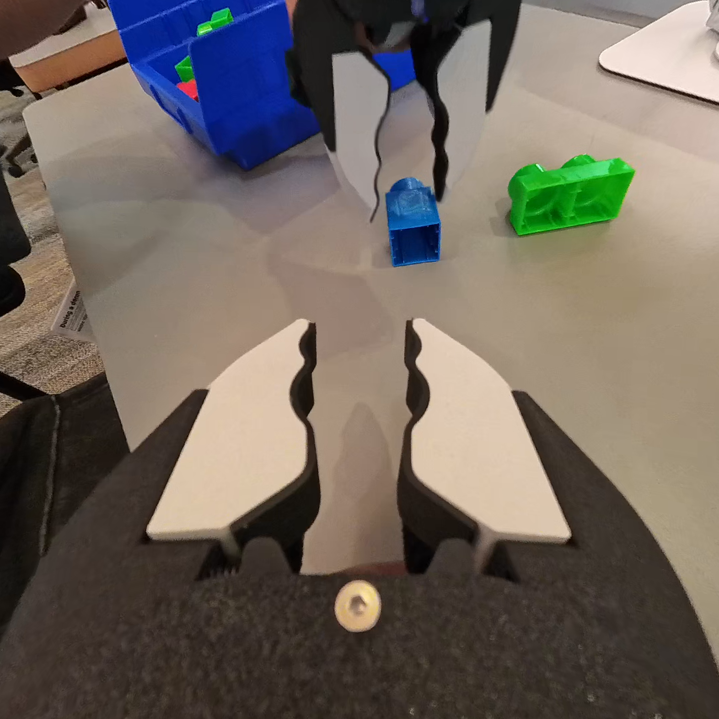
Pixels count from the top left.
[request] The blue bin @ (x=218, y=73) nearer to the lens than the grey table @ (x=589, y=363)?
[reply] No.
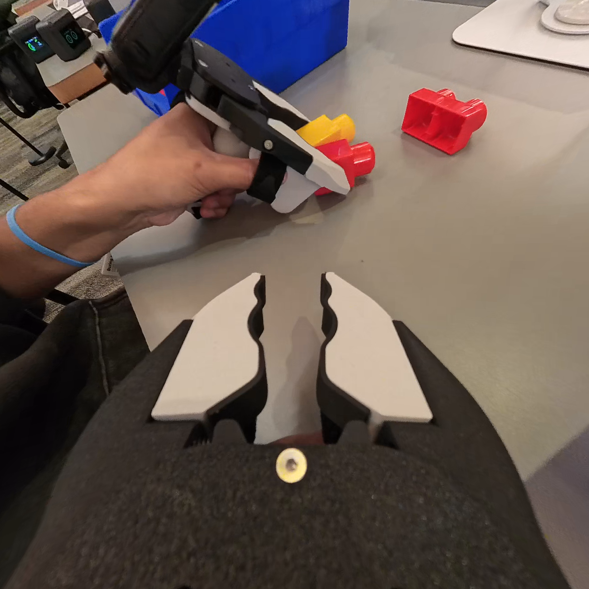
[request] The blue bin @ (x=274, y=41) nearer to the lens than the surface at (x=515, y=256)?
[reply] No.
